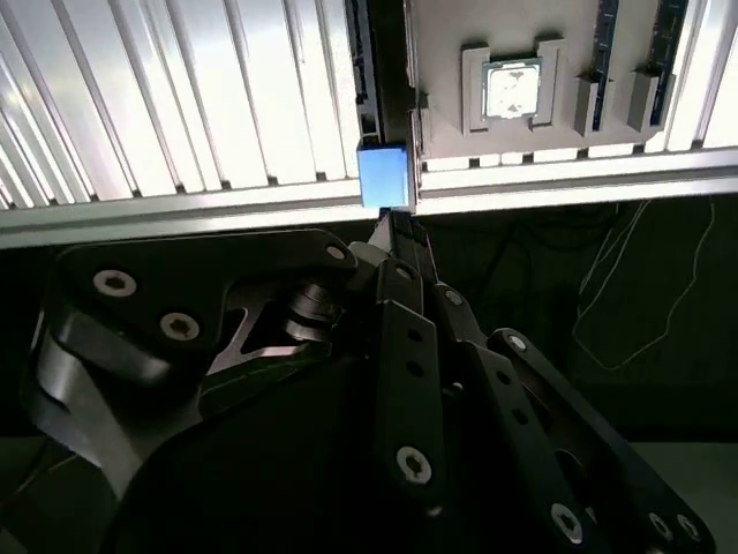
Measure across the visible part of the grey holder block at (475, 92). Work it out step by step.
Actual size ≈ 5.3 cm
Endpoints: (475, 47), (475, 132)
Apparent size = 132 − 47 = 85 px
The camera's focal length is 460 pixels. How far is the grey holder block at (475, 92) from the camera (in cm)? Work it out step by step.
Distance = focal length × actual size ÷ apparent size = 460 × 5.3 ÷ 85 = 28.7 cm
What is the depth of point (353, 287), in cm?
11.5
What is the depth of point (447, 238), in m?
1.306
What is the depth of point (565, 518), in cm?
6.7
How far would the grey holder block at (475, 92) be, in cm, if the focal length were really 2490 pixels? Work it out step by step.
Distance = focal length × actual size ÷ apparent size = 2490 × 5.3 ÷ 85 = 155.3 cm
